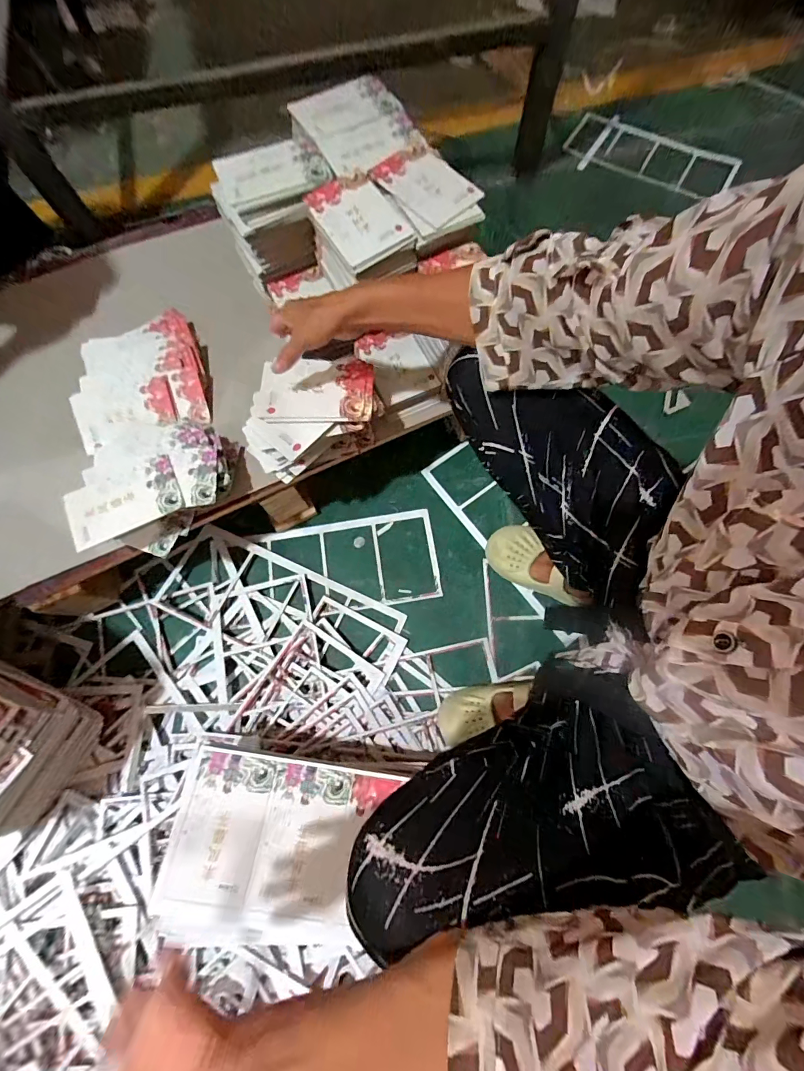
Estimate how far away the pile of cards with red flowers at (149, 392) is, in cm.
62.0
